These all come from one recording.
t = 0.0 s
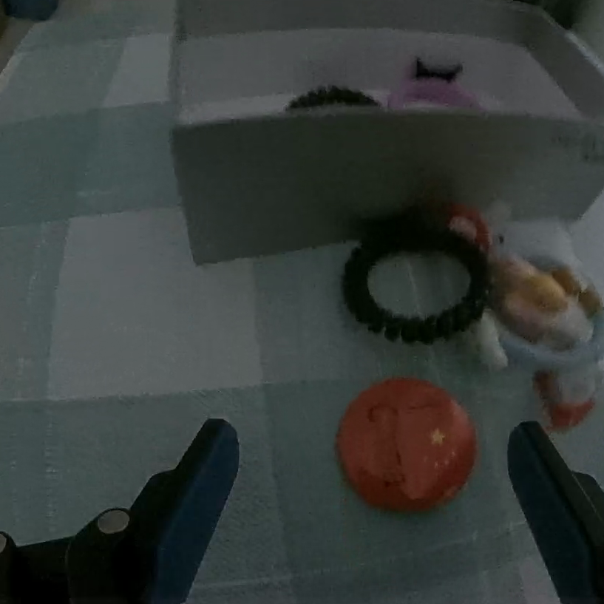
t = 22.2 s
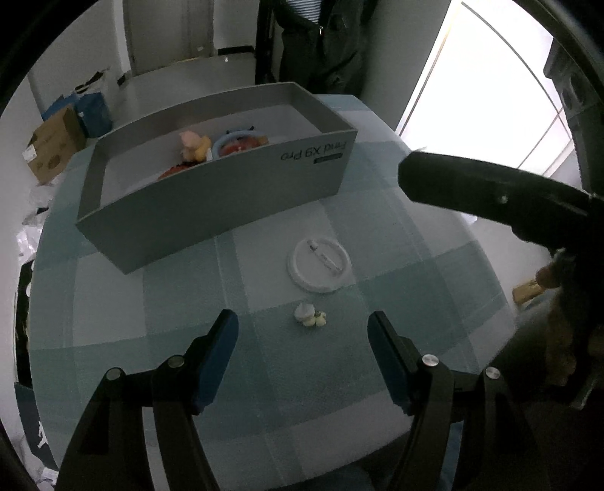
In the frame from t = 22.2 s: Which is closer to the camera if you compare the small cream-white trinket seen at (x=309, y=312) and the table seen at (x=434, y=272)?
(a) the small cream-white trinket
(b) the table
a
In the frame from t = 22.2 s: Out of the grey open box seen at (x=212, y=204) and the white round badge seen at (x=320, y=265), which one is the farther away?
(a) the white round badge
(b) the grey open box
a
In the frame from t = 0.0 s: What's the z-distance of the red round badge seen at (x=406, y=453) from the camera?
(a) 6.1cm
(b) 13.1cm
b
